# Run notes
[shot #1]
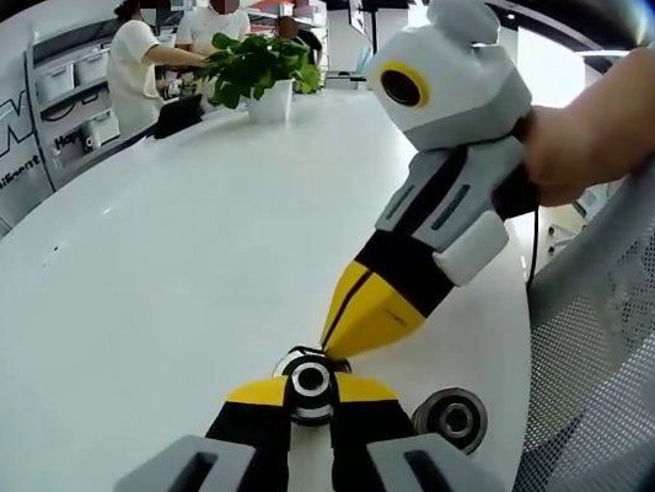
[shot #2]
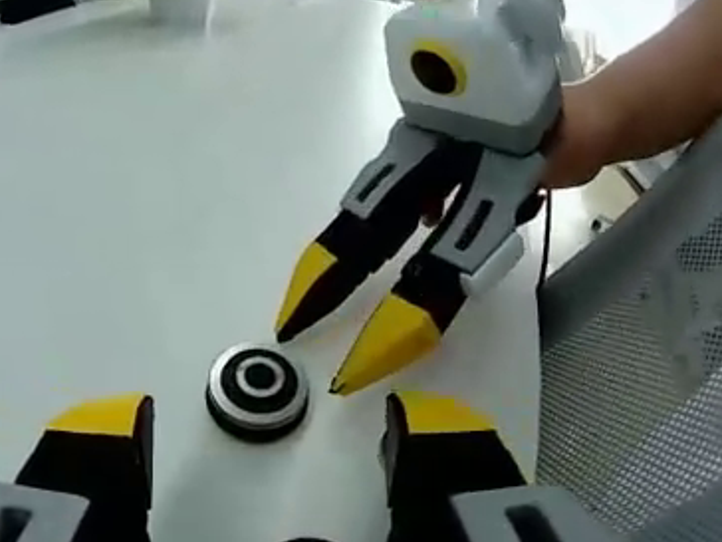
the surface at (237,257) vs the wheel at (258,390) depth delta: 0.079 m
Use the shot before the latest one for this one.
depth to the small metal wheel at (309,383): 0.121 m
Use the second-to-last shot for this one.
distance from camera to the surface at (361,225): 0.260 m
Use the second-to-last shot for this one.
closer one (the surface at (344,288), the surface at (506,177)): The surface at (506,177)
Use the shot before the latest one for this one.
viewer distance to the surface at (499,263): 0.213 m
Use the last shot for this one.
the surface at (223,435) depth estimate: 0.160 m
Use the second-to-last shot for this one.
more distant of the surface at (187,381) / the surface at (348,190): The surface at (348,190)
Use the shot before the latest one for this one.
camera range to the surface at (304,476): 0.092 m
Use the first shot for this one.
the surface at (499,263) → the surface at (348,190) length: 0.198 m
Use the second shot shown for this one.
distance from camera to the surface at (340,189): 0.320 m
